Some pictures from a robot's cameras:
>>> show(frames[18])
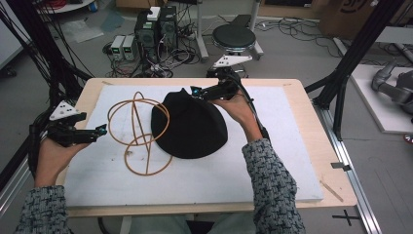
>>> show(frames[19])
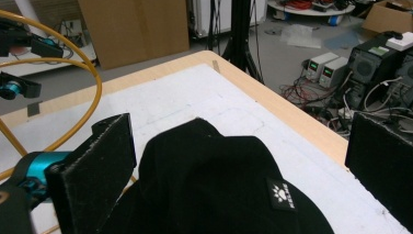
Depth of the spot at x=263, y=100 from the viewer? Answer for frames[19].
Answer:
The depth is 0.49 metres.
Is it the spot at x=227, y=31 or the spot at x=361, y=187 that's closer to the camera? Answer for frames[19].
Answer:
The spot at x=361, y=187.
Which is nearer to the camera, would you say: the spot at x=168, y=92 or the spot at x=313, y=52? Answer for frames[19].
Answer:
Pretty sure it's the spot at x=168, y=92.
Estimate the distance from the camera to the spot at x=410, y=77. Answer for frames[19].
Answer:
The depth is 1.25 metres.
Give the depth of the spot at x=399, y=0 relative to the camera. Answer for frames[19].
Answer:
That's 2.15 metres.
